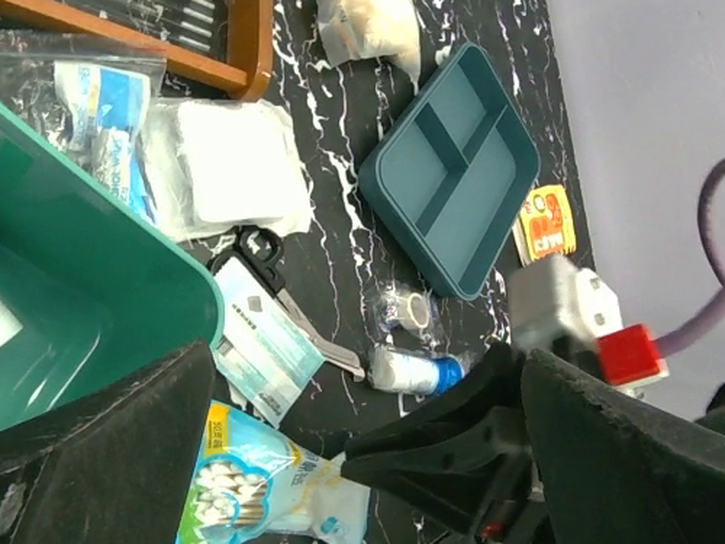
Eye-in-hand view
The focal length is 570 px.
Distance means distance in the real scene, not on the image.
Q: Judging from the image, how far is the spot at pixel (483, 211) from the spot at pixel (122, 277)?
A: 389 mm.
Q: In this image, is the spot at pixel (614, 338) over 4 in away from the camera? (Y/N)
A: Y.
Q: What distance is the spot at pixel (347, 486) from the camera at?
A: 390 mm.
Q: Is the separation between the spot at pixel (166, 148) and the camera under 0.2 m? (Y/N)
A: N.
